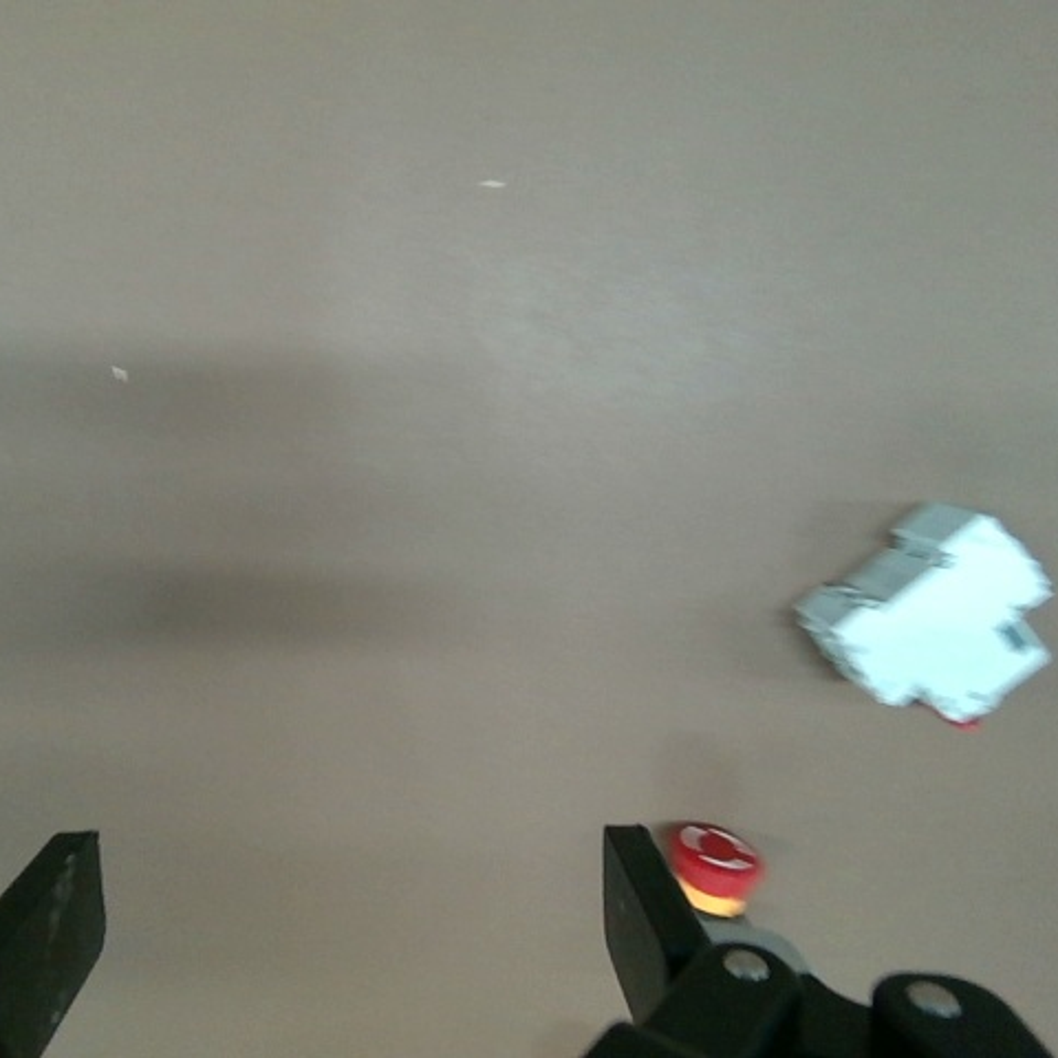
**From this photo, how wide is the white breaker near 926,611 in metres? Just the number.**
0.081

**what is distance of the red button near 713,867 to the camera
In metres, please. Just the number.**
0.358

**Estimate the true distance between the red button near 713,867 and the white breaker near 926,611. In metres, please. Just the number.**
0.136

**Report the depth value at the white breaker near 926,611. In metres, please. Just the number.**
0.330

